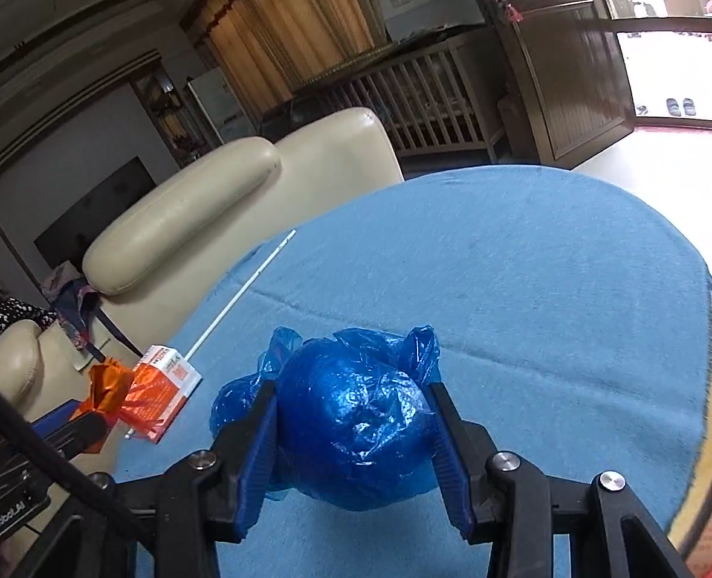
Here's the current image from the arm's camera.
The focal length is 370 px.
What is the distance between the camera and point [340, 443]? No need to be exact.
10cm

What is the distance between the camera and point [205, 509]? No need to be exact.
7cm

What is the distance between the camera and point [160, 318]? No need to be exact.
72cm

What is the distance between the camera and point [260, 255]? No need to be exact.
81cm

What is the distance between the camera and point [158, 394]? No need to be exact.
45cm

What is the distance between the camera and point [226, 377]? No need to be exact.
50cm

